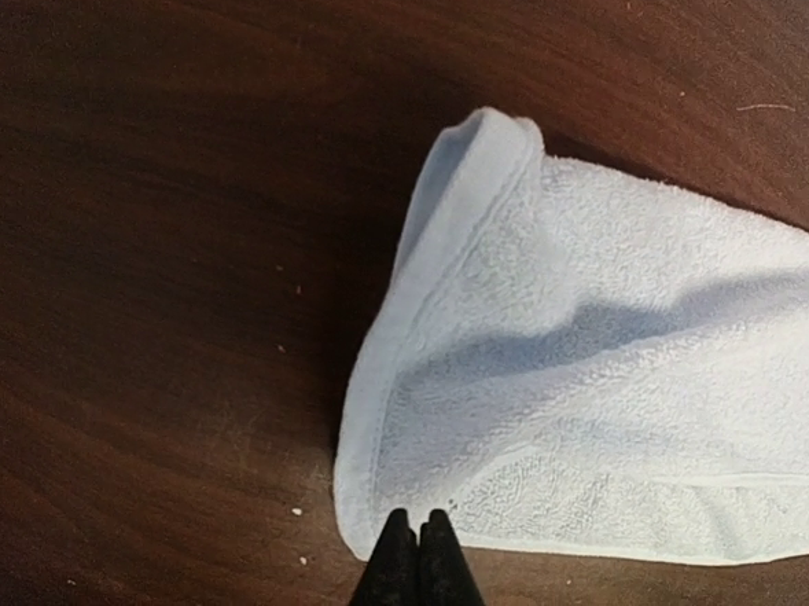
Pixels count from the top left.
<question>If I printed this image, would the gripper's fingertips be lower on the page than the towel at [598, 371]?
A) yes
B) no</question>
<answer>A)</answer>
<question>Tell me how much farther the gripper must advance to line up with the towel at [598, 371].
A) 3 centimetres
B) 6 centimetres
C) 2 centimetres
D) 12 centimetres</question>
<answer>B)</answer>
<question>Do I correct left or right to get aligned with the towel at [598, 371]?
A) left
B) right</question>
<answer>B)</answer>
